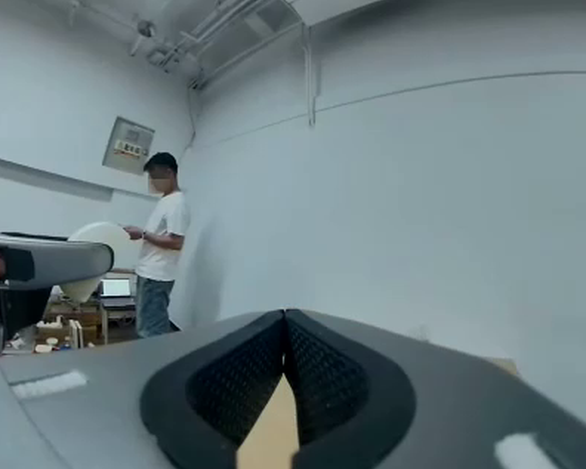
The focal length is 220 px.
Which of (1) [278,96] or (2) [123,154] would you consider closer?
(1) [278,96]

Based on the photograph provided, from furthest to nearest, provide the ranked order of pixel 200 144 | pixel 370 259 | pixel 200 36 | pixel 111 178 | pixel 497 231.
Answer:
pixel 200 144 > pixel 111 178 > pixel 200 36 > pixel 370 259 > pixel 497 231

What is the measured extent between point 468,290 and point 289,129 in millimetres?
1424

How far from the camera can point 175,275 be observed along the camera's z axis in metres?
1.40

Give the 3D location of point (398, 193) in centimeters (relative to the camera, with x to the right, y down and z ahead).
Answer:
(52.4, -19.6, 103.2)

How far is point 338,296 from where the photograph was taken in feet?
3.91

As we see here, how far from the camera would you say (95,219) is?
5.656 ft

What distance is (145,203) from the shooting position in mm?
2081

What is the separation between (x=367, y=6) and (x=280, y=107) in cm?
106.4

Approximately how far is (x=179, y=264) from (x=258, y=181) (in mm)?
1314

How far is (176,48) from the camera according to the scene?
156.7cm

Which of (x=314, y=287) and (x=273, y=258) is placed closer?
(x=314, y=287)

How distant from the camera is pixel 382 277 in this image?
106.1 cm

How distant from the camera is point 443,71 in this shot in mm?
875

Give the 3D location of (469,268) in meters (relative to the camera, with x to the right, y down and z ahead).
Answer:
(0.761, 0.167, 0.830)

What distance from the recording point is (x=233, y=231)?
1.73 meters

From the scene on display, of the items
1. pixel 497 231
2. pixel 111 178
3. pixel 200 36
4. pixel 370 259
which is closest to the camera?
pixel 497 231

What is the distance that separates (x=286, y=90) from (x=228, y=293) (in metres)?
1.65

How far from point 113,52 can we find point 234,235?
2232 millimetres

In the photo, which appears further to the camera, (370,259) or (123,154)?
(123,154)

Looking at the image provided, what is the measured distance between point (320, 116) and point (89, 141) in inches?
82.09

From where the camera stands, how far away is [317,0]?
97.7 centimetres

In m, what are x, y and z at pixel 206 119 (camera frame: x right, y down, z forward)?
(-0.965, -1.259, 2.170)
